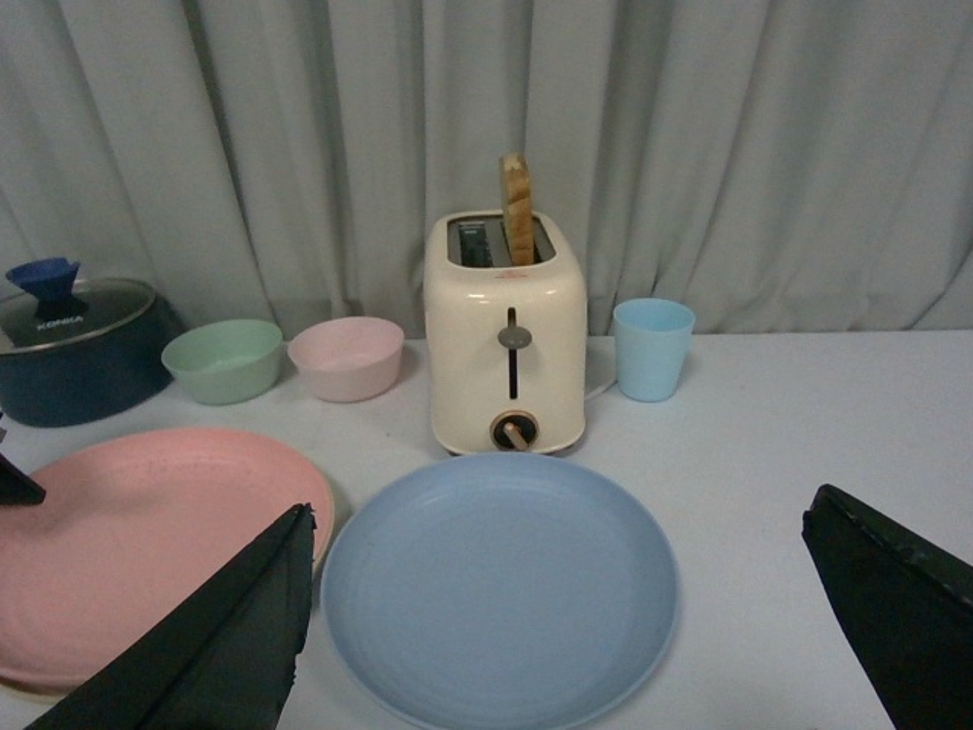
### My fingers vs the pink plate at (x=143, y=540): how far apart, left to right in millimeters? Digits only. Positive means right.
-264

### left/right + up/down from the gripper axis to the blue plate at (x=499, y=586)
I need it in millimeters. Digits only. Use signs: + is right and down.
(0, 260)

### In the approach direction, what's the distance between the fingertips and the blue plate at (x=499, y=586) in millimeters? Digits only.
205

### Which one, up or down in the camera frame, makes the tool point straight at the pink plate at (x=143, y=540)?
down

